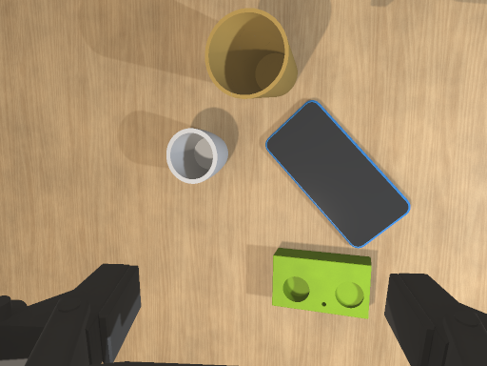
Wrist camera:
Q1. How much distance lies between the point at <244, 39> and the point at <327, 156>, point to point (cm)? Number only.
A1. 14

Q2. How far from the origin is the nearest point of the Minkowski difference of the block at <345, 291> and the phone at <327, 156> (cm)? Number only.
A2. 1

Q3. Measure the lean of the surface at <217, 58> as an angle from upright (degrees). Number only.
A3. 5

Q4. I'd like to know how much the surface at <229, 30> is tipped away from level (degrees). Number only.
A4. 85

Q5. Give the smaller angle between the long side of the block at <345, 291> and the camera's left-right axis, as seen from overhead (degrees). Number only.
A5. 1

